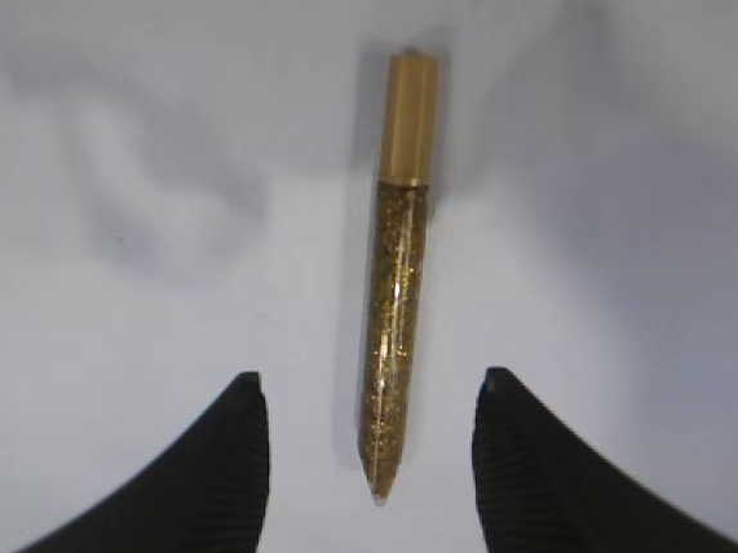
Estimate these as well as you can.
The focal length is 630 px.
Now determine: the surface at (515, 491) or the surface at (124, 217), which is farther from the camera? surface at (124, 217)
Which is further off, the surface at (89, 527) or the surface at (269, 394)? surface at (269, 394)
What's the camera depth reading for the surface at (375, 322)? Answer in inches. Leave out the unit. 7.0
So is the surface at (474, 299) further from the camera than 3 inches, would you say? yep
Give me the depth of the surface at (397, 375). Answer in inches. Leave out the unit. 7.1
Calculate the distance from the surface at (515, 491) to the surface at (397, 375). Answer in inches. Leave out the unit. 3.4
Determine the distance from the surface at (89, 527) to the surface at (124, 217). Answer in inches. Leave out the unit. 5.0
I'd like to know the distance between the surface at (474, 299) and the surface at (269, 394). Answer in inches. Leave out the unit. 2.8
